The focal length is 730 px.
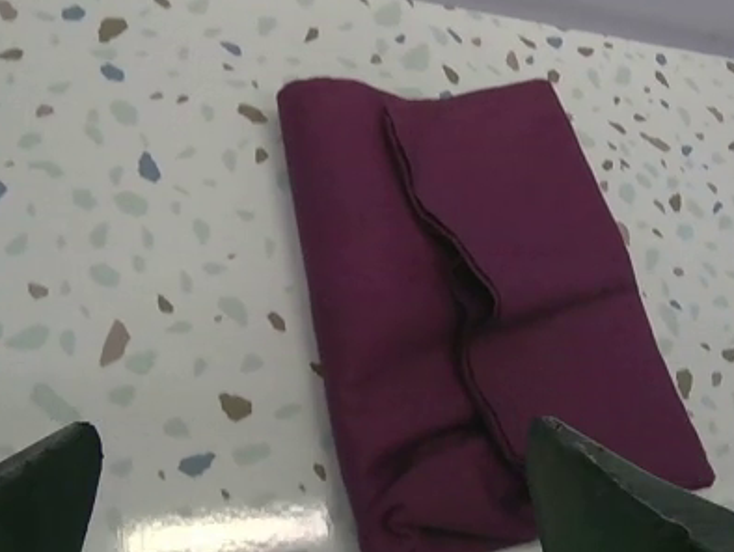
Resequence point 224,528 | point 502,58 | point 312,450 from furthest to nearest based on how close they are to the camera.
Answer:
point 502,58
point 312,450
point 224,528

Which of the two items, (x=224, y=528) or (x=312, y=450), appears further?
(x=312, y=450)

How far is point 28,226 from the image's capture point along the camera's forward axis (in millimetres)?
402

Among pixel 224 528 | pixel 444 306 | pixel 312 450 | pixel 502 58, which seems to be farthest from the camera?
pixel 502 58

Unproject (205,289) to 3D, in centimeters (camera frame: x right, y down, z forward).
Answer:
(-9.4, 0.8, 42.3)

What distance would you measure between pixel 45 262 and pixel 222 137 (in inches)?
5.56

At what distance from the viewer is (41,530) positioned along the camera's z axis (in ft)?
0.378

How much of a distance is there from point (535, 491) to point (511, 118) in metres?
0.423

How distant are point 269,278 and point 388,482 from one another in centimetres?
14.2

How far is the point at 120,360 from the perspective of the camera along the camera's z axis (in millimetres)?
387

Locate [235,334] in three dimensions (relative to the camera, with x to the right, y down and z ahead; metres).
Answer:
(-0.076, 0.034, 0.417)

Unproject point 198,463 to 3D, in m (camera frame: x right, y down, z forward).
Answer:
(-0.089, 0.099, 0.377)

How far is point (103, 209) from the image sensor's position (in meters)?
0.423

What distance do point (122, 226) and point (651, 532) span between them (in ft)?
1.255

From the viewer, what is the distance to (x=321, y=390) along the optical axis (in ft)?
1.381

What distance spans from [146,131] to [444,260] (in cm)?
20.3

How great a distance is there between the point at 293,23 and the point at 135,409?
0.314m

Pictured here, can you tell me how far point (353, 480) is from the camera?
385 mm

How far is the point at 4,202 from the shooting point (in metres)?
0.403

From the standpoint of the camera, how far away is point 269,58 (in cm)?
52.0

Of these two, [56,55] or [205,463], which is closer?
[205,463]

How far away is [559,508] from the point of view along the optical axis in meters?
0.125

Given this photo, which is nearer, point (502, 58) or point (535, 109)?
point (535, 109)
